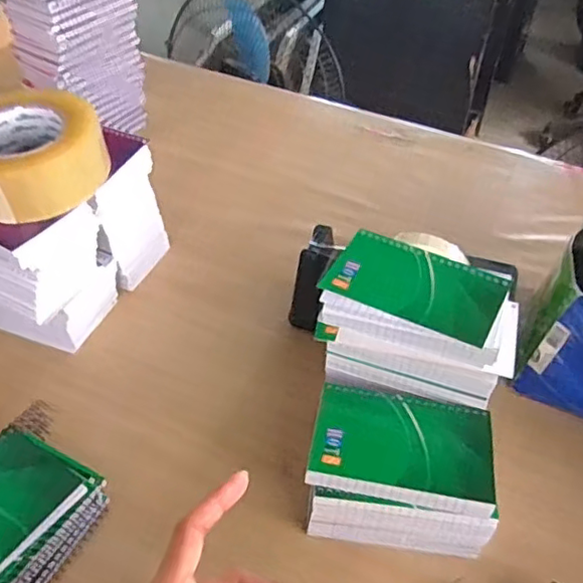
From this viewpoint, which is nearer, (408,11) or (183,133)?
(183,133)

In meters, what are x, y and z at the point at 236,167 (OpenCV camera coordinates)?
(-0.081, -0.184, 0.916)

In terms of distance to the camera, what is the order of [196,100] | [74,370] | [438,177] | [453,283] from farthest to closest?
[196,100]
[438,177]
[74,370]
[453,283]

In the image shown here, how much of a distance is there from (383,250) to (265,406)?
18.5 cm

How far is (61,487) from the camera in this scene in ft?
1.410

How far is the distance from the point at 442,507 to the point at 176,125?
0.719 metres

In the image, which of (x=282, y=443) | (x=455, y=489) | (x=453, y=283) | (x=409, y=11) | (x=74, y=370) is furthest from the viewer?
(x=409, y=11)

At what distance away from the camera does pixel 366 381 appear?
506 millimetres

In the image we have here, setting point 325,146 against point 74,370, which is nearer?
point 74,370

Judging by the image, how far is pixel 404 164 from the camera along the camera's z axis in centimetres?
88.2

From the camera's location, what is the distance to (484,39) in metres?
2.183

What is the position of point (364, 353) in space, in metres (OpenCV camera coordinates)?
(0.058, 0.049, 0.491)

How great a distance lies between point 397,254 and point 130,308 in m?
0.310

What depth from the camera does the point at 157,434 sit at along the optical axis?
566 mm

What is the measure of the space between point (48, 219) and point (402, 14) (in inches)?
86.01

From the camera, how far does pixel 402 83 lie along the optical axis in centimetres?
246.1

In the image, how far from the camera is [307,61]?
2.711 metres

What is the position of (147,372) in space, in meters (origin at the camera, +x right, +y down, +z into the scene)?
(-0.144, 0.081, 0.613)

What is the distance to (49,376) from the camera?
2.018ft

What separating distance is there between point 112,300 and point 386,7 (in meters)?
2.137

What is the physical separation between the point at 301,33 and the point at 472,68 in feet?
2.603

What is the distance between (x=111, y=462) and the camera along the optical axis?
0.548 meters

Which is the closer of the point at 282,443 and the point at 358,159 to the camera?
the point at 282,443
